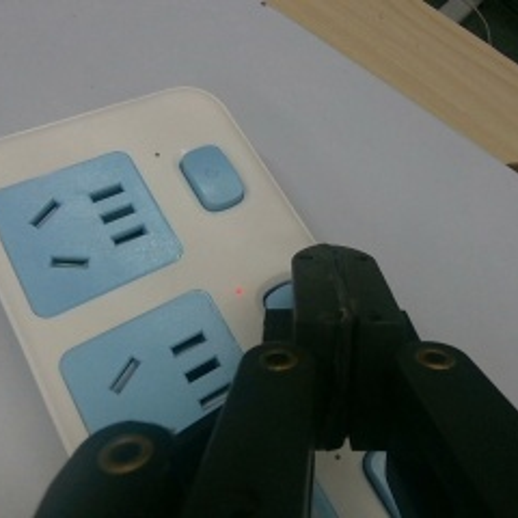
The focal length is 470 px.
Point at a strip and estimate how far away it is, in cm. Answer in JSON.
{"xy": [14, 162], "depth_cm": 11.1}
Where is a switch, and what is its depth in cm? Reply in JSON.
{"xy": [277, 294], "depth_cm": 11.1}
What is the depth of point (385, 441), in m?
0.08
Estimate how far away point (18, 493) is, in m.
0.11
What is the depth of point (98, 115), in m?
0.12
